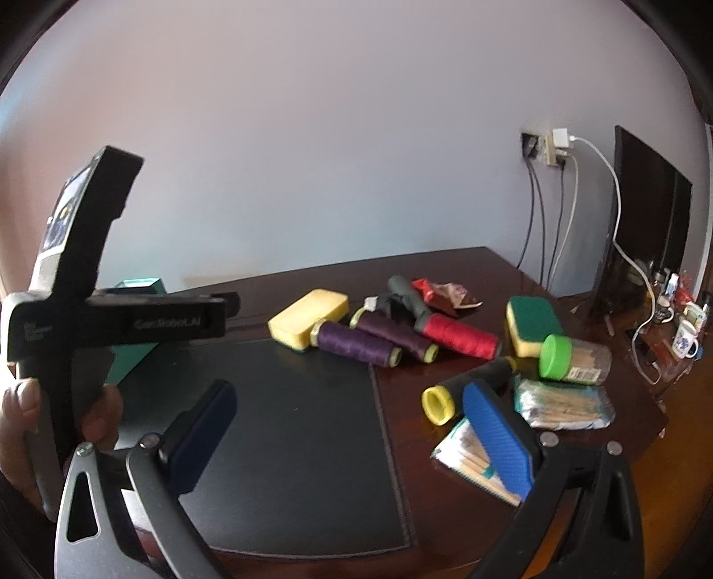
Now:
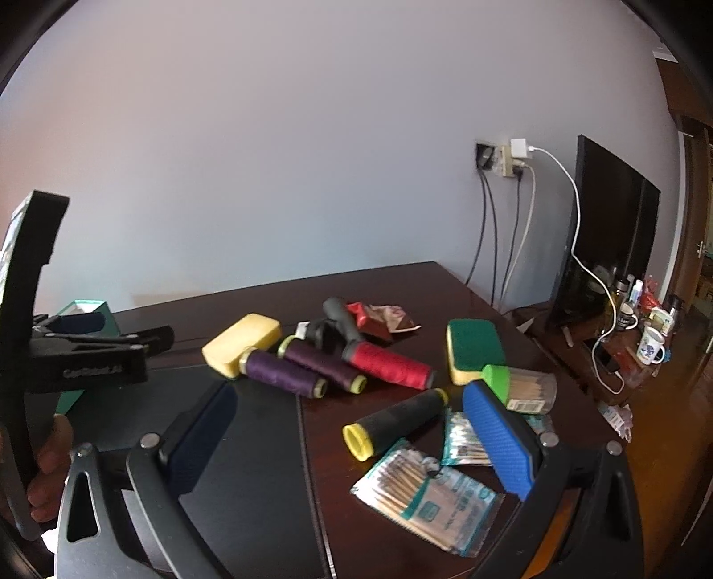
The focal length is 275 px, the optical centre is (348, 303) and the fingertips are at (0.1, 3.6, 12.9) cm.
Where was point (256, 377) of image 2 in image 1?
[328, 348]
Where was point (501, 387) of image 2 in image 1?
[563, 354]
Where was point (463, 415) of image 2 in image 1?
[530, 382]
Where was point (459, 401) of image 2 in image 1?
[524, 370]
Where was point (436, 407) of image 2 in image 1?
[505, 374]
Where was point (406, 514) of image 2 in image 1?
[487, 473]
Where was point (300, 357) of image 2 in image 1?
[373, 328]
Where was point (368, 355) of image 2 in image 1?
[440, 326]
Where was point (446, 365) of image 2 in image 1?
[508, 339]
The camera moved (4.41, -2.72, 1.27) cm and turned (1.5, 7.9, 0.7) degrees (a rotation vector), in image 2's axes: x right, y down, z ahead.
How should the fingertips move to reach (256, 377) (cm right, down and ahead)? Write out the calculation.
In image 1: (328, 348)
Lens distortion: too large to triangulate
Estimated depth ≈ 32.0 cm
Right of the camera ≈ -11.4 cm
Down from the camera ≈ 9.2 cm
From the fingertips = (right, down, depth) − fingertips = (-11.4, 9.2, 32.0) − (0.1, 3.6, 12.9) = (-11.5, 5.6, 19.1) cm
Would closing now pinch that exact spot? no
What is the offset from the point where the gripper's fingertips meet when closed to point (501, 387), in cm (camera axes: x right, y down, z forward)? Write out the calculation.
In image 1: (563, 354)
Lens distortion: large, but it mostly cancels out here
With the camera's turn undone = (563, 354) rotated by (-1.5, -7.9, -0.7) degrees = (509, 354)
Parallax in y = 354 − 387 = -33 px
Pixels from centre = 354 − 303 = 51 px
Depth = (focal length × move down − pixels from centre × move ahead) / parallax = (275 × (-2.72) − 51 × 1.27) / (-33) = (-748 − 64.77) / (-33) = -812.77 / (-33) = 24.6 cm
Right of the camera ≈ 16.0 cm
Down from the camera ≈ 8.8 cm
From the fingertips = (right, down, depth) − fingertips = (16.0, 8.8, 24.6) − (0.1, 3.6, 12.9) = (15.9, 5.2, 11.7) cm
Would closing now pinch that exact spot? no
